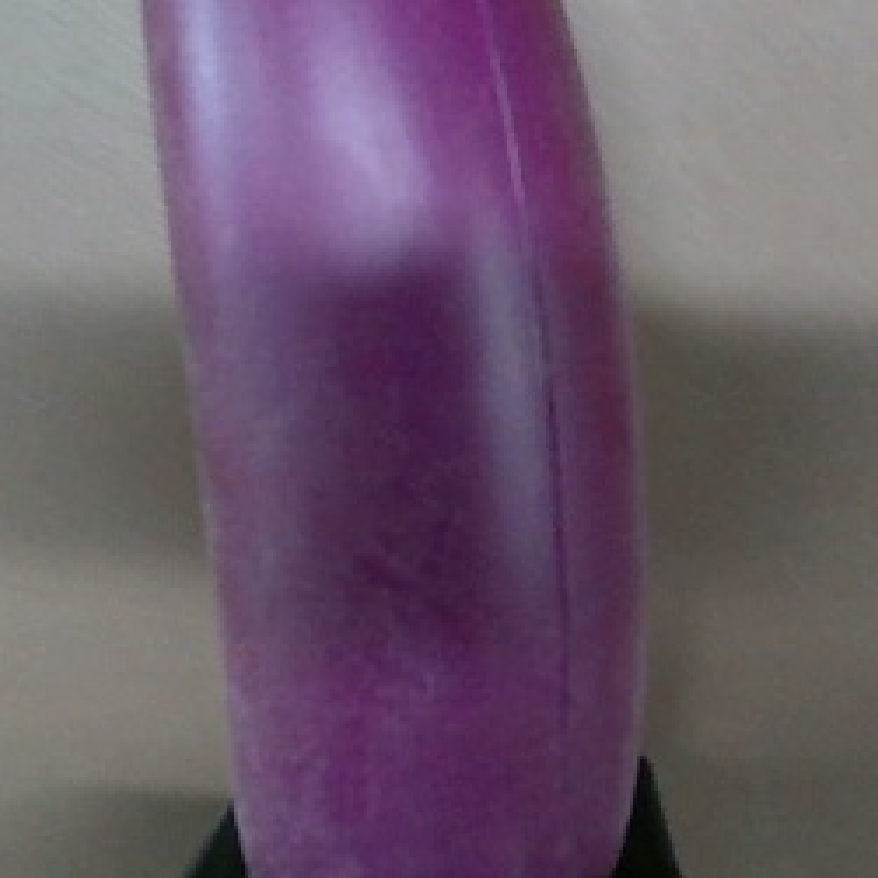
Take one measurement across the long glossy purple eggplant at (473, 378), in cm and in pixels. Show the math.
Actual size: about 3.1 cm
Edge pixels: (197, 411), (628, 361)
Size in pixels = sqrt((628 - 197)^2 + (411 - 361)^2) = 434 px
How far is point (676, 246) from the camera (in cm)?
15.5
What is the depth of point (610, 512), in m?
0.098
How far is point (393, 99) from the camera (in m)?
0.087
